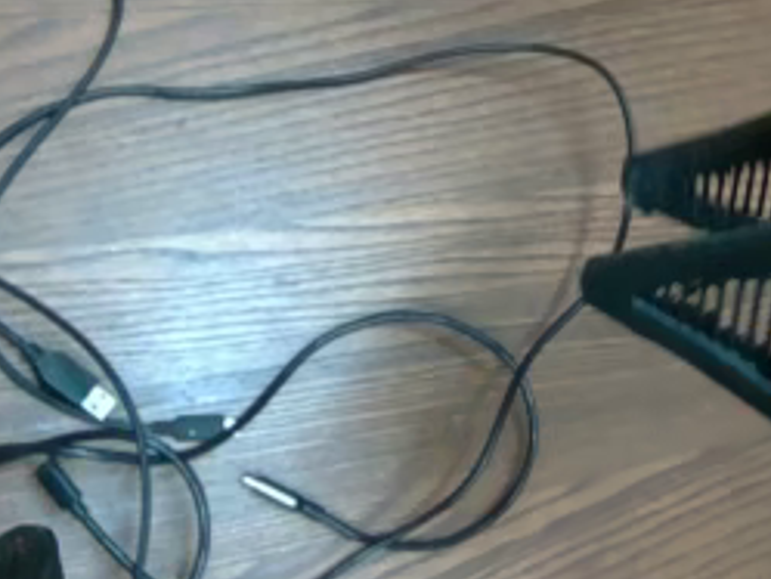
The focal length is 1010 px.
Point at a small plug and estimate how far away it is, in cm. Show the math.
Position in the image: (66, 379)
Edge pixels: (27, 349), (109, 411)
Size in the image = √((109 - 27)² + (411 - 349)²) = 103 px
Physical size ≈ 4.7 cm
Distance from the camera = focal length × physical size / size in the image = 1010 × 4.7 / 103 = 46.1 cm
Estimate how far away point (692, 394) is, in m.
0.59
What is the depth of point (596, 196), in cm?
60.0
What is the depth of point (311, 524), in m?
0.50
